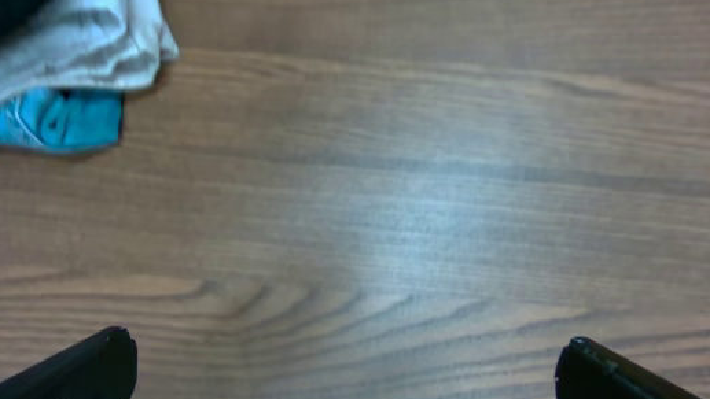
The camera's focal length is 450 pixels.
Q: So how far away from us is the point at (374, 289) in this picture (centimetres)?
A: The distance between the lens and the point at (374, 289) is 29.0 centimetres.
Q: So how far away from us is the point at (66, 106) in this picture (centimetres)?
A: The distance between the lens and the point at (66, 106) is 27.6 centimetres.
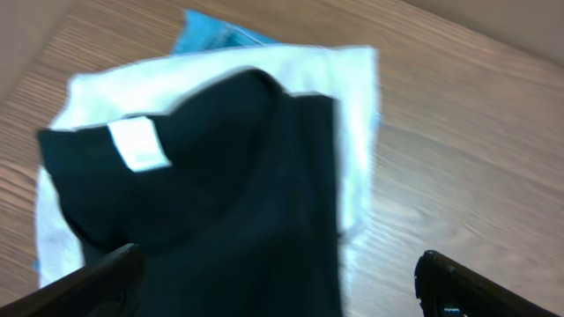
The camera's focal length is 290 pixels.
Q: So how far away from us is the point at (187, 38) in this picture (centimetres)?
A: The distance between the lens and the point at (187, 38) is 33.0 centimetres.
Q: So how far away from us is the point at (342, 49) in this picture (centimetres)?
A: The distance between the lens and the point at (342, 49) is 23.8 centimetres.
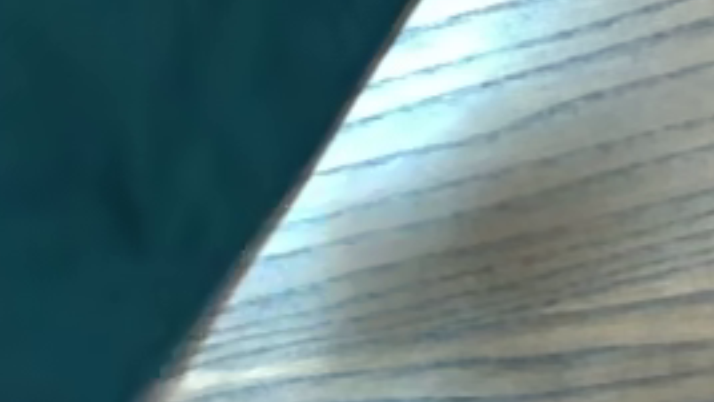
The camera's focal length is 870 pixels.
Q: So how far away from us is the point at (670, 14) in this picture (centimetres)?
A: The distance between the lens and the point at (670, 14) is 20.8 centimetres.
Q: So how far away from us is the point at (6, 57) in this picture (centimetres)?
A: The distance between the lens and the point at (6, 57) is 23.2 centimetres.
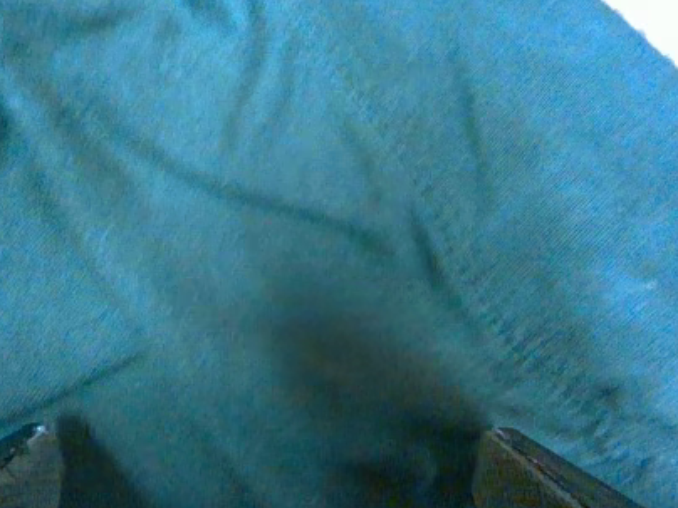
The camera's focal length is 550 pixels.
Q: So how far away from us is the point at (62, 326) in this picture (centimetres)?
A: The distance between the lens and the point at (62, 326) is 10.2 centimetres.
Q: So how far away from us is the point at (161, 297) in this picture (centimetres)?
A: The distance between the lens and the point at (161, 297) is 10.7 centimetres.
